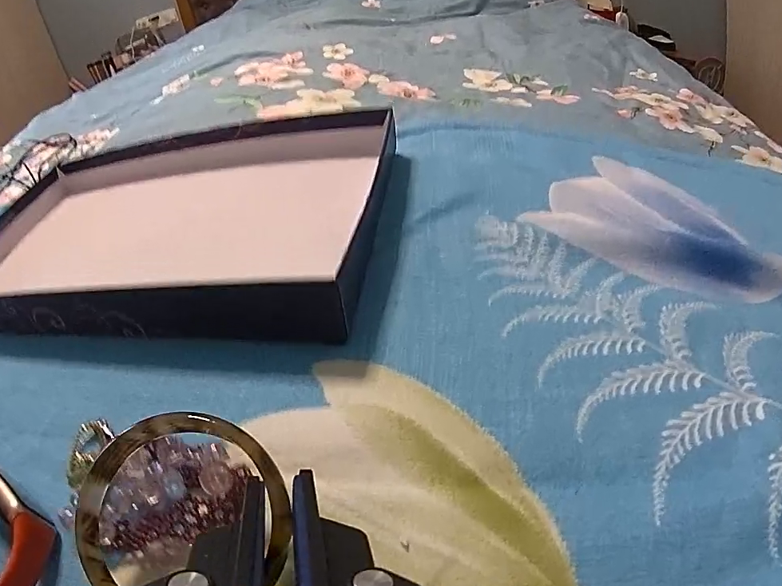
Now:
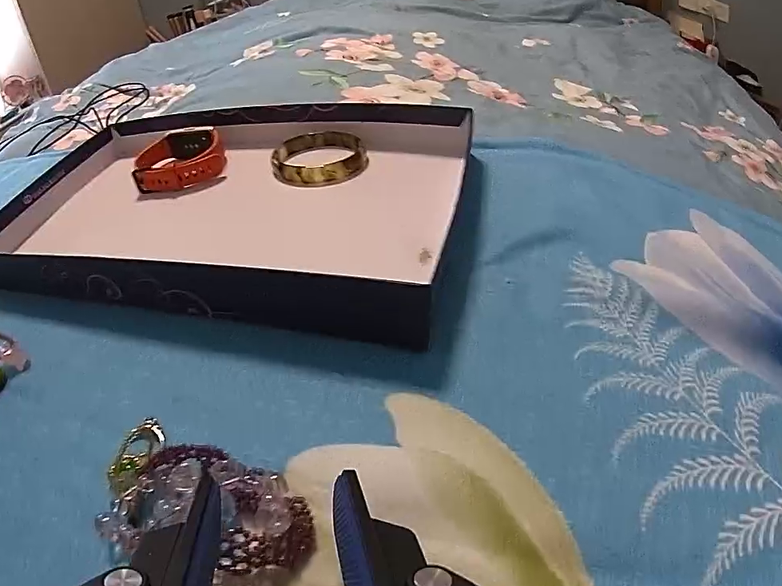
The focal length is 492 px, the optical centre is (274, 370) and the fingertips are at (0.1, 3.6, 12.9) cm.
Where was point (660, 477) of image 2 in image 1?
[590, 391]
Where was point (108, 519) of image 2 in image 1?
[69, 512]
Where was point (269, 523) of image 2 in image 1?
[214, 487]
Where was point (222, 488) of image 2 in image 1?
[168, 465]
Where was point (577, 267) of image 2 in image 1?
[483, 225]
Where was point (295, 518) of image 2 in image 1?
[237, 480]
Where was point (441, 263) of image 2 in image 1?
[351, 250]
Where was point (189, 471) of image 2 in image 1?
[138, 457]
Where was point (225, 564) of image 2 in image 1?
[180, 532]
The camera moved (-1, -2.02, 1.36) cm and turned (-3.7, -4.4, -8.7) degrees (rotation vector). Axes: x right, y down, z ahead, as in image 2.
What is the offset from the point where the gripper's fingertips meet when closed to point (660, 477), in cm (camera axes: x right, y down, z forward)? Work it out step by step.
Match in image 1: (590, 391)
Lens distortion: too large to triangulate
Depth by eye ≈ 12.3 cm
Right of the camera ≈ 12.8 cm
Down from the camera ≈ 3.6 cm
From the fingertips = (right, down, depth) - fingertips = (12.8, 3.6, 12.3) - (0.1, 3.6, 12.9) = (12.7, 0.0, -0.6) cm
Would the fingertips close on that exact spot? no
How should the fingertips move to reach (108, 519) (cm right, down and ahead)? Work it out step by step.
Match in image 1: (69, 512)
Lens distortion: large, but it mostly cancels out here
Corrected for the turn = (69, 512) rotated by (3.7, 4.4, 8.7) degrees = (99, 446)
Parallax in y = 446 - 519 = -73 px
Pixels from centre = 446 - 370 = 76 px
Depth = (focal length * move down - pixels from centre * move ahead) / parallax = (492 * (-2.02) - 76 * 1.36) / (-73) = (-993.84 - 103.36) / (-73) = -1097.2 / (-73) = 15.0 cm
Right of the camera ≈ -5.5 cm
Down from the camera ≈ 4.9 cm
From the fingertips = (right, down, depth) - fingertips = (-5.5, 4.9, 15.0) - (0.1, 3.6, 12.9) = (-5.6, 1.3, 2.1) cm
Would the fingertips close on that exact spot? no
